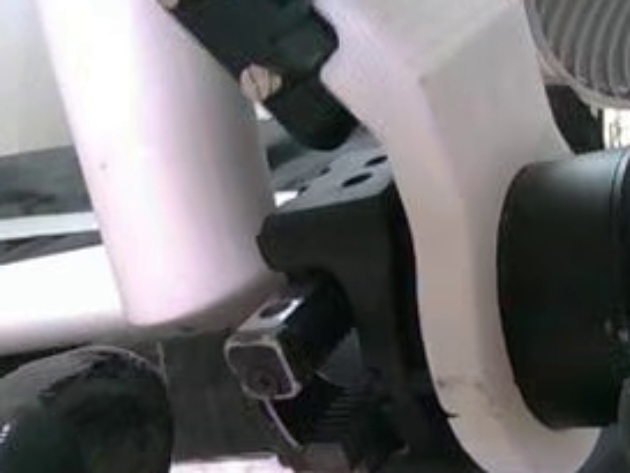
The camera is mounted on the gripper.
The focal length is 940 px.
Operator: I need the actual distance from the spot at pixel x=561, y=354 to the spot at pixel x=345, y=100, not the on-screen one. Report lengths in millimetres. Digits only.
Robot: 48
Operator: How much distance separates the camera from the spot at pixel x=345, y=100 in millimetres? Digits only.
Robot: 134
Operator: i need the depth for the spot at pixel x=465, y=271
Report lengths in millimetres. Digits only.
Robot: 136
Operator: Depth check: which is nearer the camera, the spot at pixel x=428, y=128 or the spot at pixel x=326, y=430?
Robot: spot at pixel x=428, y=128
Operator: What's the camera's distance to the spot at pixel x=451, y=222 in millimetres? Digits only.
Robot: 135
